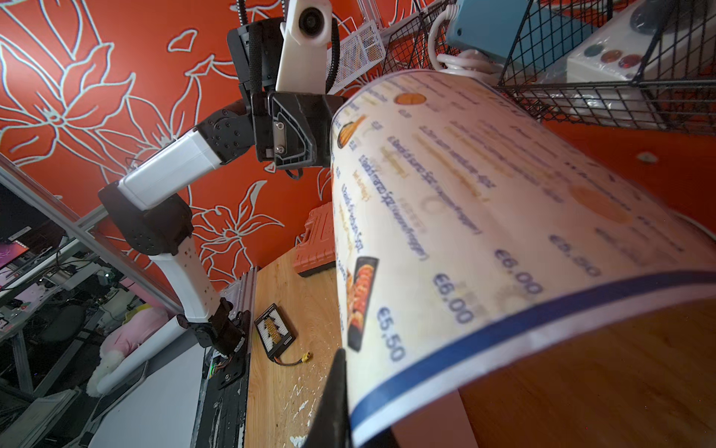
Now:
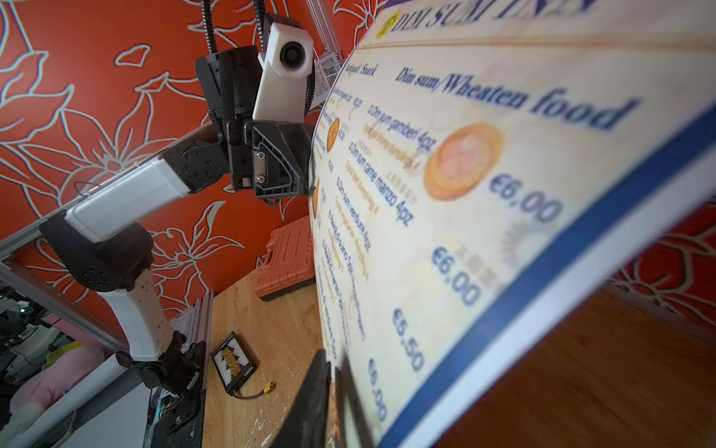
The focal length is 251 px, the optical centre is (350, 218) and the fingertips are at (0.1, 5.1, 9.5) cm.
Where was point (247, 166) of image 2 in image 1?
[269, 137]
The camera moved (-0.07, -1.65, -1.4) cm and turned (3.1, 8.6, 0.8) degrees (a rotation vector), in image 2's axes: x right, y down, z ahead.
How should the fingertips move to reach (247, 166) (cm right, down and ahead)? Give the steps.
Match in image 1: (269, 137)
Lens distortion: small, but non-square pixels can throw off triangulation
Depth ≈ 26.4 cm
Right of the camera ≈ -10.9 cm
Down from the camera ≈ -5.1 cm
From the fingertips = (right, down, depth) - fingertips = (-10.9, -5.1, 26.4) - (0.1, 5.1, 9.5) = (-11.0, -10.2, 16.9) cm
Between the fingers? no
